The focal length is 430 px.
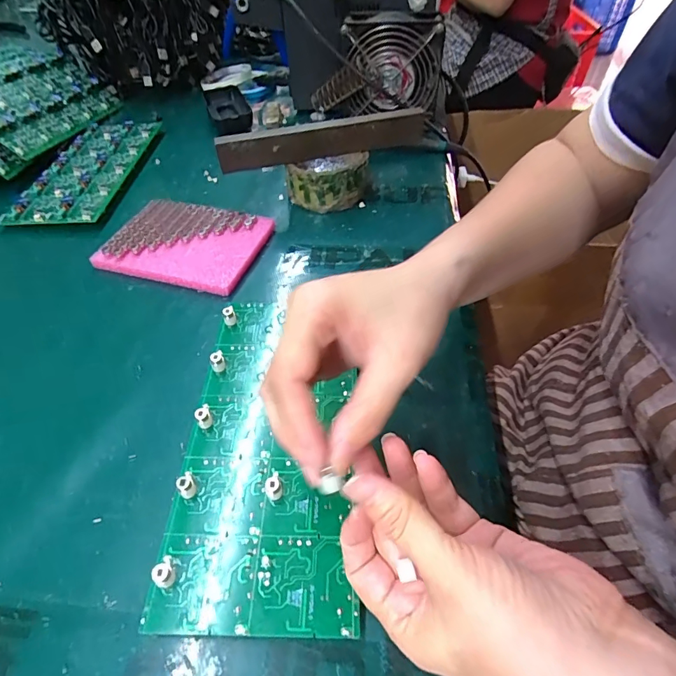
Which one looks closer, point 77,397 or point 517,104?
point 77,397

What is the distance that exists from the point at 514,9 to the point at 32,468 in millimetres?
1093

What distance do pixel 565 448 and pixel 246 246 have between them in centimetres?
32.0

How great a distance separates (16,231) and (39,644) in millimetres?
387

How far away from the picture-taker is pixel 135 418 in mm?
297

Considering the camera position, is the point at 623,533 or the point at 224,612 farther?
the point at 623,533

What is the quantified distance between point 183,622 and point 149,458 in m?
0.10

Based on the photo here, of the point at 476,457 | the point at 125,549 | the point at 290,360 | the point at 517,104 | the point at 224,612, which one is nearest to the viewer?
the point at 290,360

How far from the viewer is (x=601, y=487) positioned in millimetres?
282

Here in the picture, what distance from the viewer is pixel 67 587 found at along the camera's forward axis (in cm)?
23.1

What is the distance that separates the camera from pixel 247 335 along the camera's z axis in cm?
33.6

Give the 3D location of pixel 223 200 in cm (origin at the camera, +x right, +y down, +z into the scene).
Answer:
(-13.1, -15.6, 48.7)

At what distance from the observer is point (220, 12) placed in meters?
0.58

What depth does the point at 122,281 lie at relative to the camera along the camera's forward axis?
15.54 inches

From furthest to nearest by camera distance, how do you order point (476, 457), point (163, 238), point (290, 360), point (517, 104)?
point (517, 104), point (163, 238), point (476, 457), point (290, 360)

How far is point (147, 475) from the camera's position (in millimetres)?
271

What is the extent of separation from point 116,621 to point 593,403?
1.084 feet

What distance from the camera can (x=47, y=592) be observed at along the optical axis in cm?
23.0

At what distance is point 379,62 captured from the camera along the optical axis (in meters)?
0.50

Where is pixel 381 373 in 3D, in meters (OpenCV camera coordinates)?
(0.020, 0.016, 0.196)

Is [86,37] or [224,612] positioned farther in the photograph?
[86,37]

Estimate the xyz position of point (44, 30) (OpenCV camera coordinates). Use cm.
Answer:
(-40.0, -41.9, 58.3)

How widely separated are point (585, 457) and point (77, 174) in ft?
1.88
